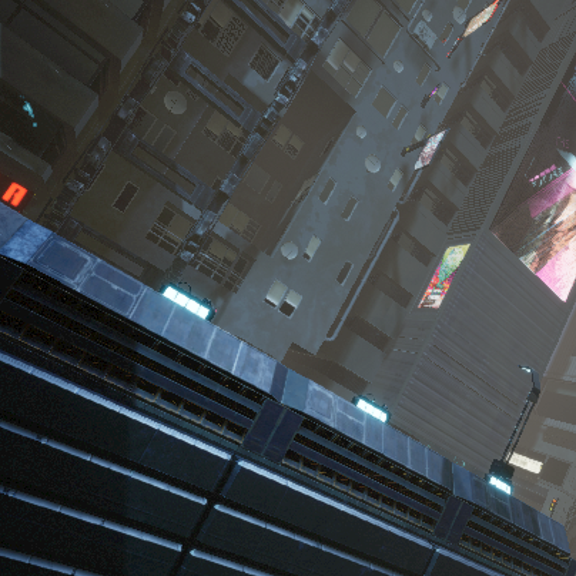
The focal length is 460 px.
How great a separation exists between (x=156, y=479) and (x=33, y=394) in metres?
2.59

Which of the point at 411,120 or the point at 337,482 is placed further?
the point at 411,120

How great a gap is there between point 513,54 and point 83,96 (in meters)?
27.9

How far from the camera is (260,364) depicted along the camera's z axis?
10.0 m

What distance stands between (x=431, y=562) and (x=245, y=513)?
17.5 feet

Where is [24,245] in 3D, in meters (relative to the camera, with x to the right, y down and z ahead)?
(-4.56, -0.67, 8.55)

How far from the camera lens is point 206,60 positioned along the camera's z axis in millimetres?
21926

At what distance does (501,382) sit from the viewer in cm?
2618

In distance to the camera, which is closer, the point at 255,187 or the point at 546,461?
the point at 255,187

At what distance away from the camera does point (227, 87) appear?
66.5ft

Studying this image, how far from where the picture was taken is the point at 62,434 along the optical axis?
25.7 ft

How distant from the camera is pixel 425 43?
85.3ft

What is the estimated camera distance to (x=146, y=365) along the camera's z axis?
895 cm

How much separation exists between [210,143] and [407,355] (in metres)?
15.0

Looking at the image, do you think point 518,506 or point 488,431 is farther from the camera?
point 488,431

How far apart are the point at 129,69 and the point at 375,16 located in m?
13.5

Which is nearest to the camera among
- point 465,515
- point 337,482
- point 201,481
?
point 201,481

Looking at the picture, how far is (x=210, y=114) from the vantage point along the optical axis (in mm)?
23449

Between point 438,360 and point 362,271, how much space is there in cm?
736

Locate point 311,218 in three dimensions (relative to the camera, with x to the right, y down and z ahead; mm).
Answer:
(1287, -3353, 23558)

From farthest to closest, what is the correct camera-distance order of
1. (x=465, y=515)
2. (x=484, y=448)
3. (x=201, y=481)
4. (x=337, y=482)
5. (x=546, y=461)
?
(x=546, y=461) → (x=484, y=448) → (x=465, y=515) → (x=337, y=482) → (x=201, y=481)

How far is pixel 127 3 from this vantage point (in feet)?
59.9

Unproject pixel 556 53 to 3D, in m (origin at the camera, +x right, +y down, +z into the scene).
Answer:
(17.32, -14.84, 29.78)
